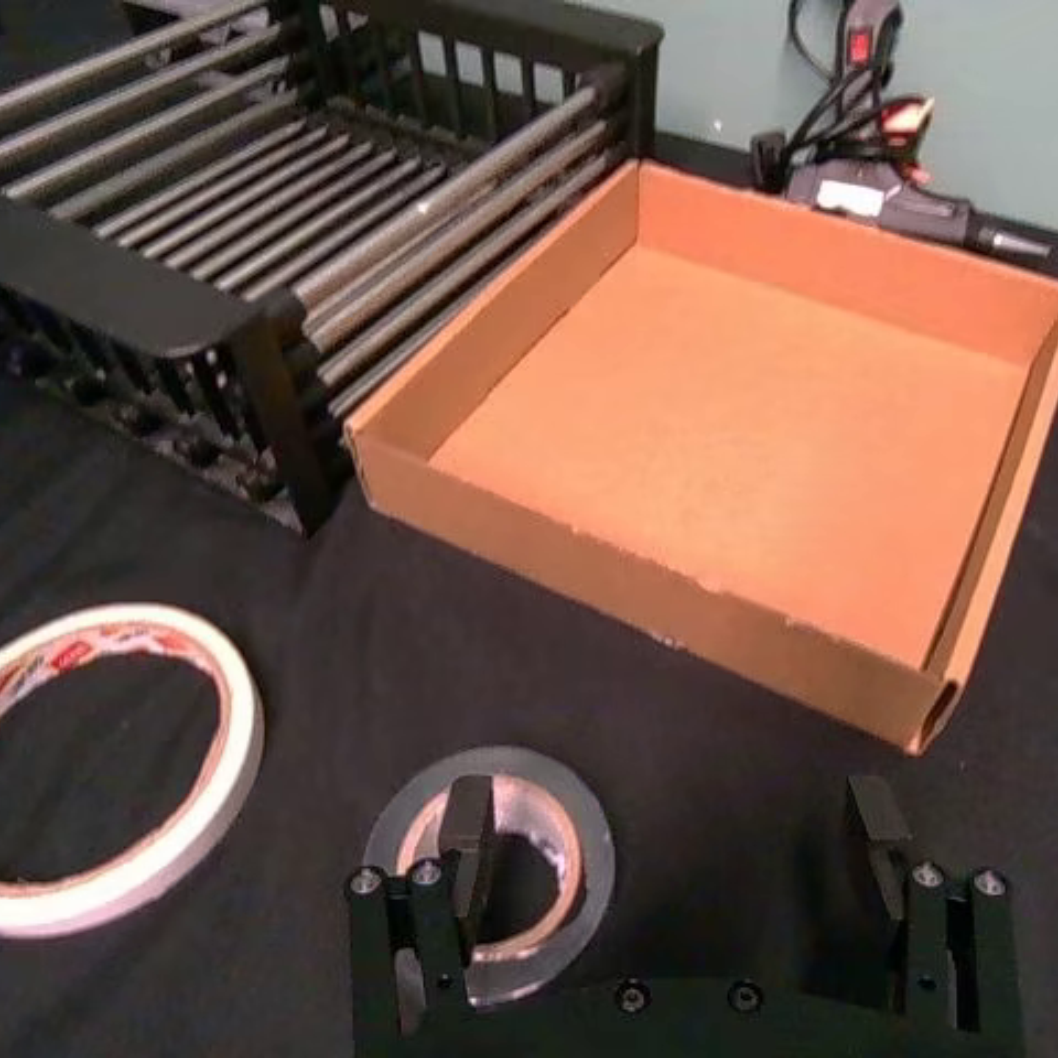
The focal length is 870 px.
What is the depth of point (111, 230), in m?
0.398
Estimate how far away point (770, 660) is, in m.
0.252
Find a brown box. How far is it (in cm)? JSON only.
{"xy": [746, 419], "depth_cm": 33.8}
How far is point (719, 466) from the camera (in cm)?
32.1
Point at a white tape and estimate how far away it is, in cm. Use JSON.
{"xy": [69, 904], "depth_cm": 21.0}
